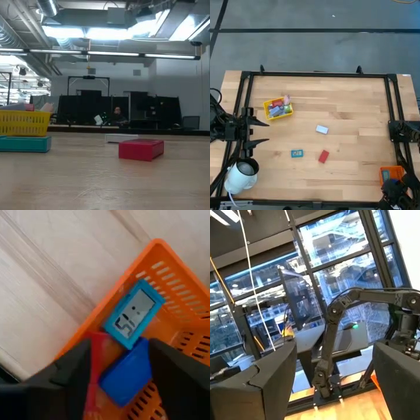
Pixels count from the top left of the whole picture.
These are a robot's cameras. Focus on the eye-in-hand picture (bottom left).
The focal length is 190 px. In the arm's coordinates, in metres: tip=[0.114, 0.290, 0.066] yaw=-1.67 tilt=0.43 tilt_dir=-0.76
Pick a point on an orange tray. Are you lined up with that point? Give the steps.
Orange tray: pixel (193, 321)
Spot straight below the gripper: (93, 332)
Gap right in the image ≈ 0.097 m
Gap up in the image ≈ 0.011 m
Image right, in the arm's axes = (cos(yaw), sin(yaw)) = (cos(-1.67), sin(-1.67)) = (-0.099, -0.995)
Image up, in the arm's axes = (-sin(yaw), cos(yaw)) = (0.995, -0.099)
Move = gap right · image right + gap up · image up = 0.097 · (-0.099, -0.995) + 0.011 · (0.995, -0.099) = (0.001, -0.098) m
Goal = tip + move = (0.114, 0.290) + (0.001, -0.098) = (0.115, 0.192) m
Length of the move = √(0.001² + (-0.098)²) = 0.098 m
Lined up (within 0.02 m)? 0.098 ≥ 0.02, so no
